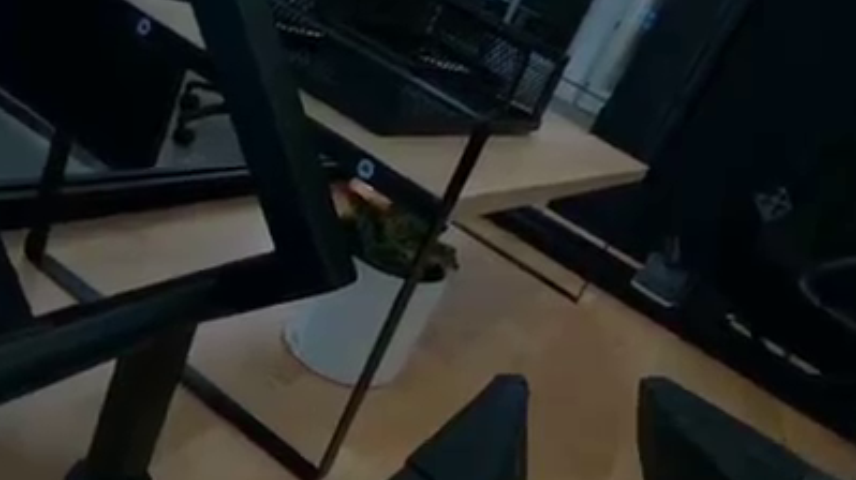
how far ahead of the gripper tips is the white pot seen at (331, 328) along its axis
Answer: Around 25.1 centimetres
Robot, is the small plant seen at (389, 228) under 64 centimetres from your finger tips?
Answer: Yes
lateral offset of the white pot from the gripper fingers?
Answer: Left: 11.2 centimetres
